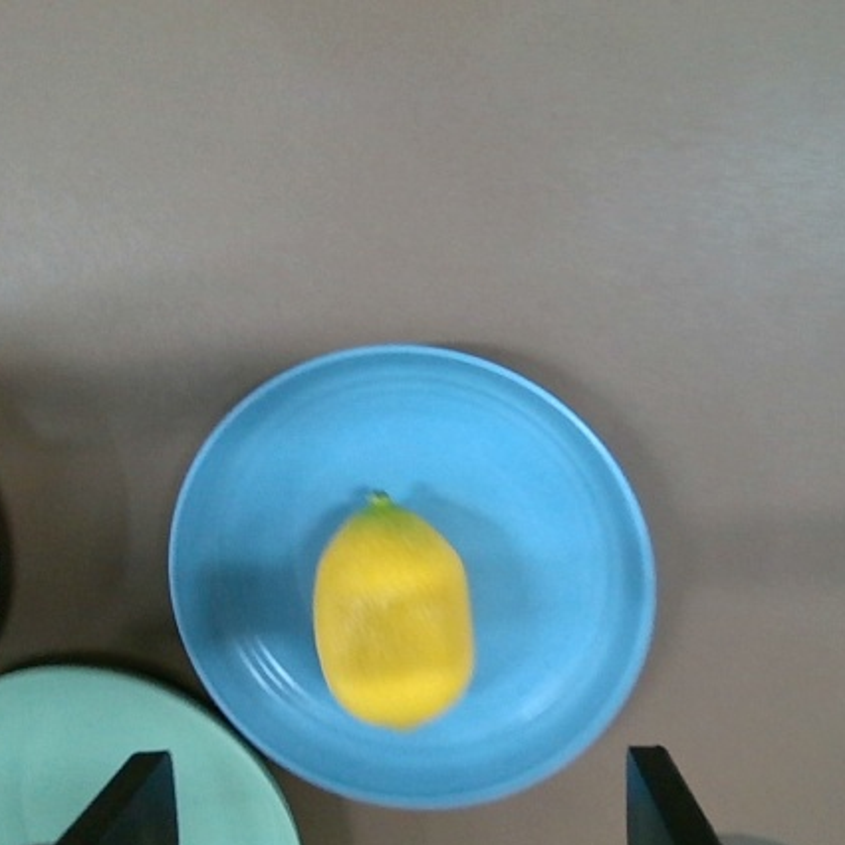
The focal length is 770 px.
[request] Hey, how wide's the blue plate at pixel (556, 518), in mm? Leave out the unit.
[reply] 199
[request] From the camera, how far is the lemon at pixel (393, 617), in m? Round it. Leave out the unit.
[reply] 0.28
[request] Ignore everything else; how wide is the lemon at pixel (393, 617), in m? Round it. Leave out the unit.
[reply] 0.06
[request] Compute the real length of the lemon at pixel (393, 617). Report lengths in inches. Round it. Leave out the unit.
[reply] 3
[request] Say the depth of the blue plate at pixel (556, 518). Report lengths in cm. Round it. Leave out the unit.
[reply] 31
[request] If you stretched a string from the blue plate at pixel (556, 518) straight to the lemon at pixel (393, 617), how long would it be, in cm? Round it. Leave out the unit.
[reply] 8
